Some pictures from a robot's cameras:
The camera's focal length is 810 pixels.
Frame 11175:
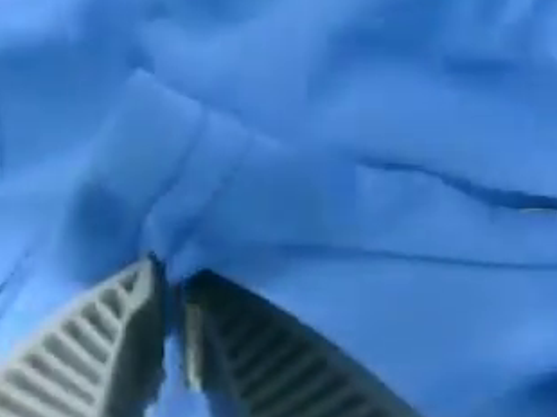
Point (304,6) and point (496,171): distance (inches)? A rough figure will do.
2 inches

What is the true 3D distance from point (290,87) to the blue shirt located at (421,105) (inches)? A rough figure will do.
1 inch

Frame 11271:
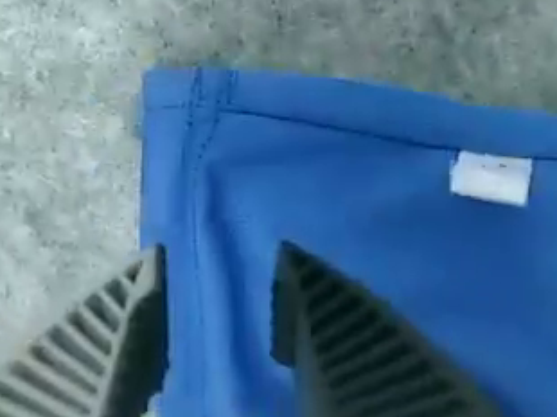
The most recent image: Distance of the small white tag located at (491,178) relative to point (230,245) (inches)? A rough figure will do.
2 inches

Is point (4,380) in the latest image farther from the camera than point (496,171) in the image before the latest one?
no

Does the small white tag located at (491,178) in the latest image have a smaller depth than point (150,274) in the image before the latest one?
no

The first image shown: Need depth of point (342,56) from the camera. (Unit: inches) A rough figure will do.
6 inches

